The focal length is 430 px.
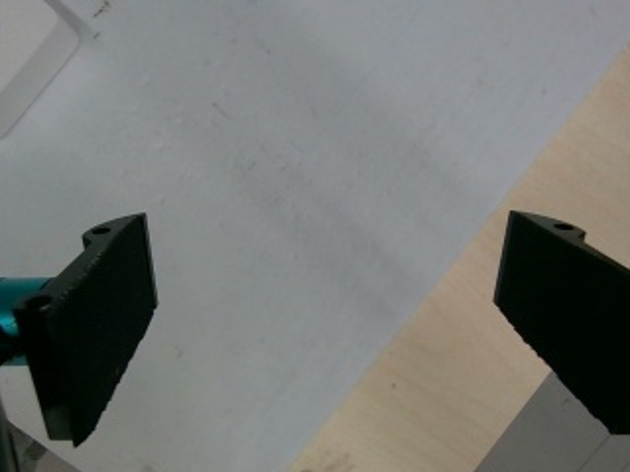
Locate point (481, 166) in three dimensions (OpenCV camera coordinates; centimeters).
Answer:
(10.9, -4.6, 29.0)

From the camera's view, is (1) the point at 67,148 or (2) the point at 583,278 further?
(1) the point at 67,148

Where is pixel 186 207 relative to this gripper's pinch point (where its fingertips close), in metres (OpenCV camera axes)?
(-0.081, -0.026, 0.149)

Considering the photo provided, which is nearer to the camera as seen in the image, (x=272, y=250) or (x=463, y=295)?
(x=272, y=250)

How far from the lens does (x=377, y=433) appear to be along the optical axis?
0.301 metres

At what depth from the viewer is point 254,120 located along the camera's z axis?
0.875ft

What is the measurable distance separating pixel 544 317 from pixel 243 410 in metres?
0.221

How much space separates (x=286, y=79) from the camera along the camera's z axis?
0.269 metres

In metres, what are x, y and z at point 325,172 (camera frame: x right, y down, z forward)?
(0.006, -0.041, 0.274)

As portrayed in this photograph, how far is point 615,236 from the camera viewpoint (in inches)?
12.67

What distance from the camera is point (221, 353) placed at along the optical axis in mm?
267

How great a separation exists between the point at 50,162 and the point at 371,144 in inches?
7.88

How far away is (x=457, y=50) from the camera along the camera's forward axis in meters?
0.286

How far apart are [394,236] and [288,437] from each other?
147 millimetres

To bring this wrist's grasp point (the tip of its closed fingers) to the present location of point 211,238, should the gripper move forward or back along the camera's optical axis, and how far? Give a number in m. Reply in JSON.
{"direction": "forward", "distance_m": 0.152}

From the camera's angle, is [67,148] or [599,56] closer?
[67,148]

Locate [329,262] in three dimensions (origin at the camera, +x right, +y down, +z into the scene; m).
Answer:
(0.009, 0.017, 0.276)

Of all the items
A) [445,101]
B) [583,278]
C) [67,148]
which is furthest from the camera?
[445,101]

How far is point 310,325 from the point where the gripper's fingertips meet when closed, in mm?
169

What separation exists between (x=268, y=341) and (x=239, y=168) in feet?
0.366

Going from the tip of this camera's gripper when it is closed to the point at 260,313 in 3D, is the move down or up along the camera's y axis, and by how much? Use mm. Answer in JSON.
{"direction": "down", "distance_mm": 41}

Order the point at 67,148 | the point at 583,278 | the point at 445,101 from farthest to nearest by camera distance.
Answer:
the point at 445,101, the point at 67,148, the point at 583,278

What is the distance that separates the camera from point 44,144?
0.813 ft

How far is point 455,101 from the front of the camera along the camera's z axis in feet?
0.940

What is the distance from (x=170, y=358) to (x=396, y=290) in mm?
151

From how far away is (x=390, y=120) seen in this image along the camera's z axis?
280 millimetres

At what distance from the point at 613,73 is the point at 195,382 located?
35.7 centimetres
